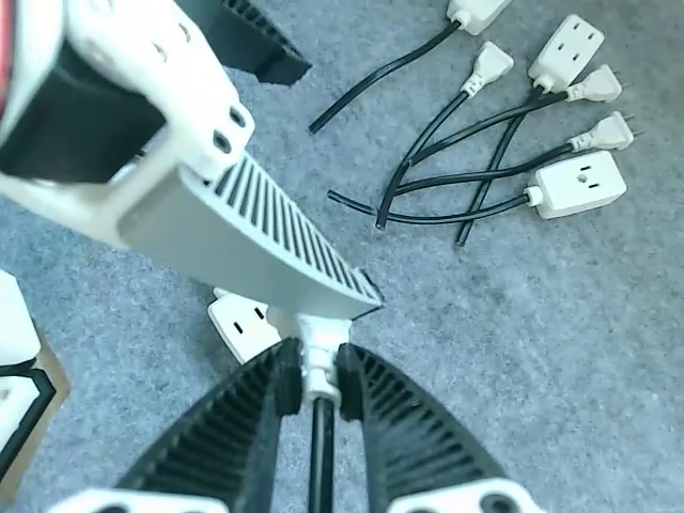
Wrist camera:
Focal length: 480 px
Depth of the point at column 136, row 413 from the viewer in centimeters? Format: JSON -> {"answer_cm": 22.8}
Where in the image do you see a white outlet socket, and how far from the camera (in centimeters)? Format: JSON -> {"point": [245, 321], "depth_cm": 23.3}
